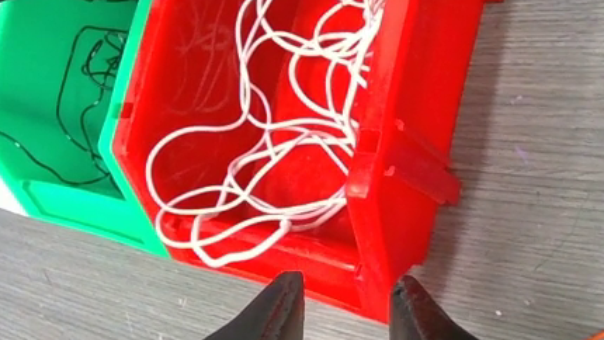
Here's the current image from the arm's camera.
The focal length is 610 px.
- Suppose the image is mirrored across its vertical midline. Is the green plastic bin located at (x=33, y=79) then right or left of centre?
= right
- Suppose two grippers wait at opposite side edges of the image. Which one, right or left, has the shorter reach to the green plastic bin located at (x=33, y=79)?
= left
